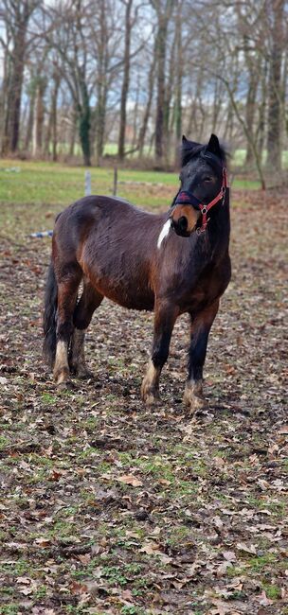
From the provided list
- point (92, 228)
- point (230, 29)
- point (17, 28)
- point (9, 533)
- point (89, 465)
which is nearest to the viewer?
point (9, 533)

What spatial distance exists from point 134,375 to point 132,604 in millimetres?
3880

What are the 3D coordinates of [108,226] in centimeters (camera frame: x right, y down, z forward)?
(-31, -70, 687)

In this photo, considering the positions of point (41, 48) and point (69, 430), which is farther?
point (41, 48)

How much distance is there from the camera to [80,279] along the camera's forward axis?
7129 millimetres

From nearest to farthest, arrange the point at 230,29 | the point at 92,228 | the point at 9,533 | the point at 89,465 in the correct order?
the point at 9,533 → the point at 89,465 → the point at 92,228 → the point at 230,29

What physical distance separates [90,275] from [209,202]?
1.53 meters

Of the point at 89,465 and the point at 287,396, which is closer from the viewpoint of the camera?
the point at 89,465

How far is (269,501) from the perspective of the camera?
494cm

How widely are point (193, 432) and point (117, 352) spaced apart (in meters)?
2.42

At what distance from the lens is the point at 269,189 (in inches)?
1260

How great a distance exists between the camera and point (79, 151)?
58750 mm

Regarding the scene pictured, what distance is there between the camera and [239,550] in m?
4.27

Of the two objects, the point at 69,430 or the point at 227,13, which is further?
the point at 227,13

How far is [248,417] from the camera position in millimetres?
6559

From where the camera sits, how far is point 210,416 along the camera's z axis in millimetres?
6406

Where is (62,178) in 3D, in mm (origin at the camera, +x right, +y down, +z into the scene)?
(-3421, -5398, 33000)

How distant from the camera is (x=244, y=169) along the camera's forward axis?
132 ft

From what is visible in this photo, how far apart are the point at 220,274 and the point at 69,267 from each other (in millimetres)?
1533

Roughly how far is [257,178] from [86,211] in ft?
105

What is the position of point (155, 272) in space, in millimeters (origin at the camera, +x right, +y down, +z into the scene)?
(95, -278, 6359)

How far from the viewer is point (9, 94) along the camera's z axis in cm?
5034

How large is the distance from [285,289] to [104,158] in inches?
1587
